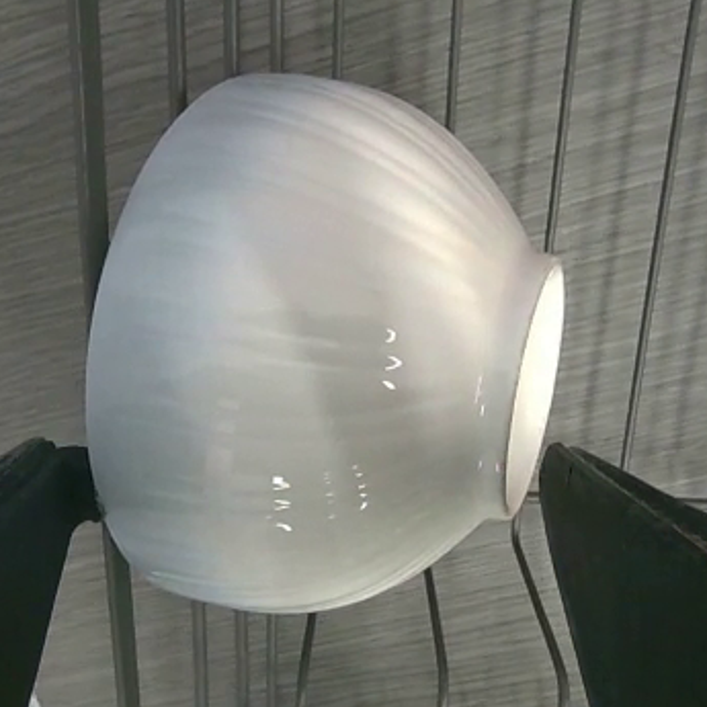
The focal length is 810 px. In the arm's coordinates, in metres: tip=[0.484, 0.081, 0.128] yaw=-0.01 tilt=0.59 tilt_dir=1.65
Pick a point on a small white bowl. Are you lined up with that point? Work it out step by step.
Small white bowl: at (326, 357)
Spot straight below the gripper: (307, 459)
Gap right in the image ~ 0.004 m
Gap up in the image ~ 0.022 m
Image right, in the arm's axes = (cos(yaw), sin(yaw)) = (cos(-0.01), sin(-0.01)) = (1.000, -0.010)
Image up, in the arm's axes = (-sin(yaw), cos(yaw)) = (0.010, 1.000)
Move = gap right * image right + gap up * image up = 0.004 * (1.000, -0.010) + 0.022 * (0.010, 1.000) = (0.004, 0.022) m
New position = tip + move = (0.484, 0.081) + (0.004, 0.022) = (0.488, 0.103) m
Distance to move = sqrt(0.004**2 + 0.022**2) = 0.022 m
Lined up (within 0.02 m)? 0.022 >= 0.02, so no
